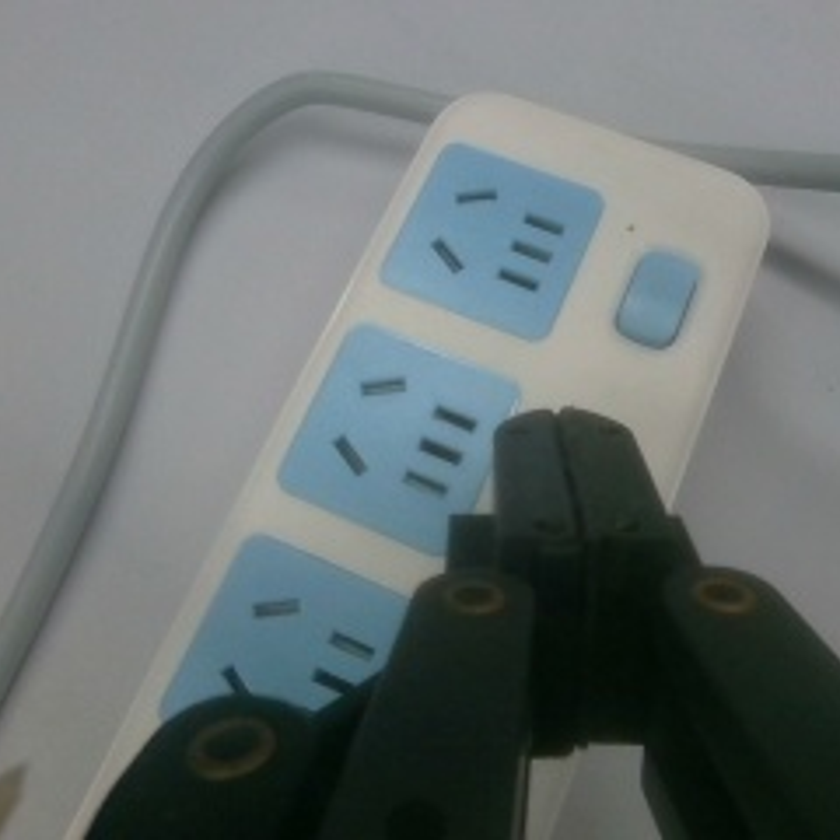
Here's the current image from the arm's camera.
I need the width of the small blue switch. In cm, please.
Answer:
1
